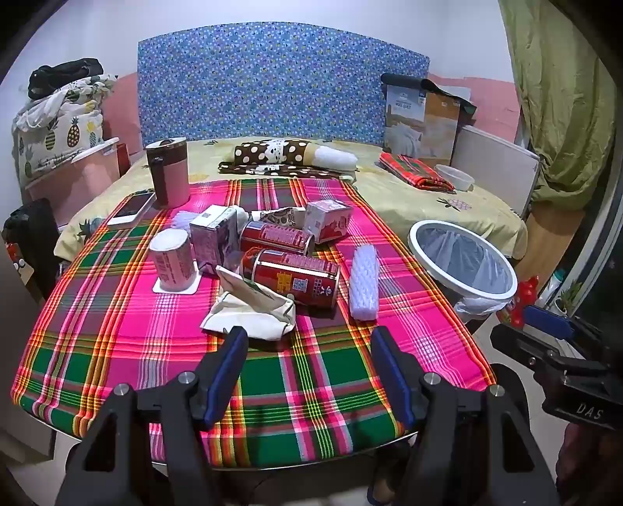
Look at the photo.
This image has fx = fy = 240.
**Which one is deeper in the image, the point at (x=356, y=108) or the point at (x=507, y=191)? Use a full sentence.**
When the point at (x=507, y=191) and the point at (x=356, y=108) are compared by camera distance, the farther is the point at (x=356, y=108).

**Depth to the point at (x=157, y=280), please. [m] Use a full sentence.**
The estimated depth of the point at (x=157, y=280) from the camera is 0.266 m.

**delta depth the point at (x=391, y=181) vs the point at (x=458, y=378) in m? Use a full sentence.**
In this image, the point at (x=391, y=181) is behind the point at (x=458, y=378) by roughly 0.711 m.

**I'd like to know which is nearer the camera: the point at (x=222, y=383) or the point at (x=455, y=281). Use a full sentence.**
The nearer to the camera, of the point at (x=222, y=383) and the point at (x=455, y=281), is the point at (x=222, y=383).

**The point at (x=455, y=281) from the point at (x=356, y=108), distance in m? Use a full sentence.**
The actual distance between the point at (x=455, y=281) and the point at (x=356, y=108) is close to 1.449 m.

